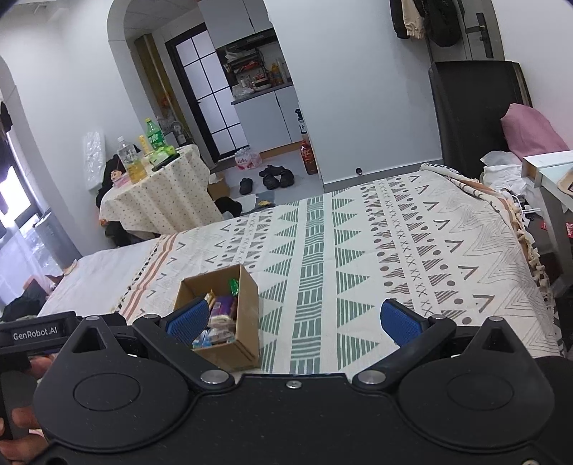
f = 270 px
sensor-to-point at x=121, y=278 distance	88 cm
sensor-to-point at x=176, y=176 distance	109 cm
sensor-to-point at x=141, y=167 distance	103 cm
sensor-to-point at x=285, y=139 distance	289 cm
sensor-to-point at x=479, y=249 distance	46 cm
sensor-to-point at x=195, y=278 distance	55 cm
distance from camera to the point at x=267, y=198	211 cm
est. distance the point at x=285, y=139 to the point at x=121, y=278	243 cm
